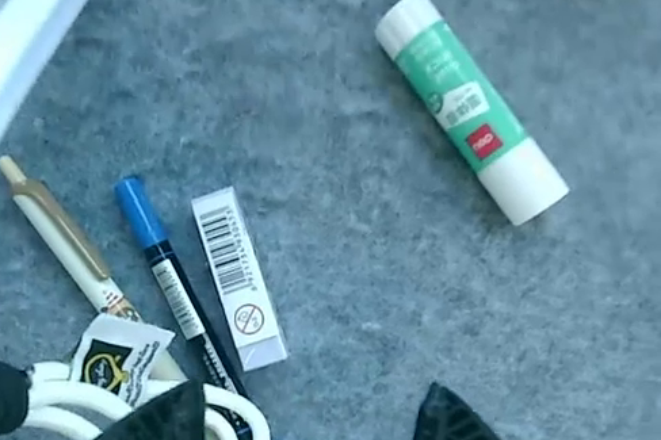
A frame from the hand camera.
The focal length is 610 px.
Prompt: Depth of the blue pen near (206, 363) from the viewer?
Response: 21.1 centimeters.

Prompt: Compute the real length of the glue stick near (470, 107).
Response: 8.3 centimeters.

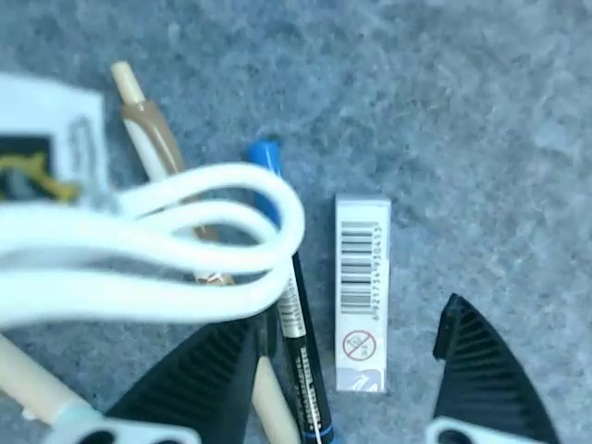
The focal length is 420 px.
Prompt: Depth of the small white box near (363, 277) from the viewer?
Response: 12.4 centimeters.

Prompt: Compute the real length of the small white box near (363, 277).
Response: 6.2 centimeters.

